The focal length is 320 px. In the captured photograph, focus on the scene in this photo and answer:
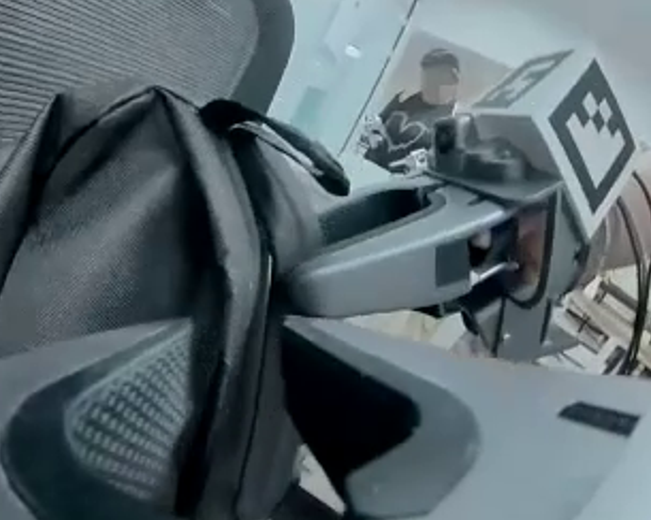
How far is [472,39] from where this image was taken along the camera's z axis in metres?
2.432

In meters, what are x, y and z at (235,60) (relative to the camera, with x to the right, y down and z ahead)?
(-0.096, -0.228, 0.311)

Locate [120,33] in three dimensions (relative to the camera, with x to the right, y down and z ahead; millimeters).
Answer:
(-163, -182, 182)

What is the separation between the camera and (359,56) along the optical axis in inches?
71.38

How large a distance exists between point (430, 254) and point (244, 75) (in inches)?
11.99

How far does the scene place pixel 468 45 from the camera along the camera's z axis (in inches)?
96.86

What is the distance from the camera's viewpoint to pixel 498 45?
2418 millimetres

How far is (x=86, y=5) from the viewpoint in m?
0.144

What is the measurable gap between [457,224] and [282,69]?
0.997ft

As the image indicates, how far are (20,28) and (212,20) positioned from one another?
19.0 cm

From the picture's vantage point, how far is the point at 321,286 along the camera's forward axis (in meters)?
0.140

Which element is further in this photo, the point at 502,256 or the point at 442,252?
the point at 502,256

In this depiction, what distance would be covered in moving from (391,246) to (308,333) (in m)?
0.068

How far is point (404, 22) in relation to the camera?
2289mm

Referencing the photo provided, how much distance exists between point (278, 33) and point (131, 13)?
18.8 centimetres

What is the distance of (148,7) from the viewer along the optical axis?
0.613ft

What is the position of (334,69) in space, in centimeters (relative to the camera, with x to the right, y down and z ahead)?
(8.9, -103.8, 158.9)

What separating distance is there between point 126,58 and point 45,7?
85 millimetres

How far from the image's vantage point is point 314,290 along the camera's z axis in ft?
0.458
